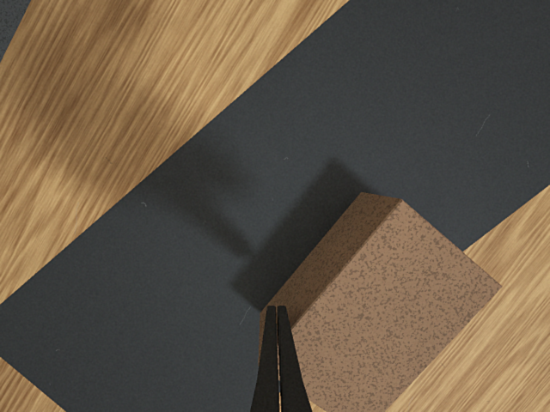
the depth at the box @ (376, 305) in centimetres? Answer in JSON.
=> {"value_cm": 13.4}
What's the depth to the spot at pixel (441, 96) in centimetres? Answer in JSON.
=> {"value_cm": 17.2}
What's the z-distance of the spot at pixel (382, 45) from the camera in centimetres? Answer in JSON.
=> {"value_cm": 16.5}
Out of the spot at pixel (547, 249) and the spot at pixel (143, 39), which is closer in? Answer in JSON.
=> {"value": "spot at pixel (143, 39)"}
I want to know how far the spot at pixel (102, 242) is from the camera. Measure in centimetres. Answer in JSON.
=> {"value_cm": 17.6}
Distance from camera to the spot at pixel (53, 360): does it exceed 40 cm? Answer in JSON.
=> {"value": false}
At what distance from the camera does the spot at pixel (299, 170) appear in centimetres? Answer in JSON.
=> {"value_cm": 17.5}
